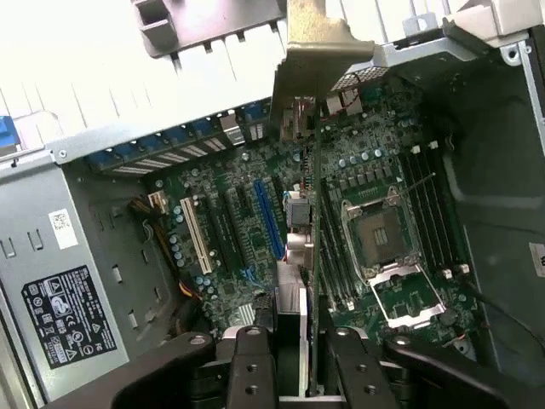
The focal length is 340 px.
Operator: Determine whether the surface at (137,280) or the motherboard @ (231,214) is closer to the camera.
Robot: The surface at (137,280)
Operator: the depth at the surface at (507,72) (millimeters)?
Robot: Around 244 mm
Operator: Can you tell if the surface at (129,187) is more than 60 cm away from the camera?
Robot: No
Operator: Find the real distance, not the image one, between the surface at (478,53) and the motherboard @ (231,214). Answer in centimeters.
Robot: Around 27 cm
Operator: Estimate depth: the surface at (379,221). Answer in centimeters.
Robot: Around 38 cm
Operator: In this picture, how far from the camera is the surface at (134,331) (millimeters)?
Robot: Around 260 mm
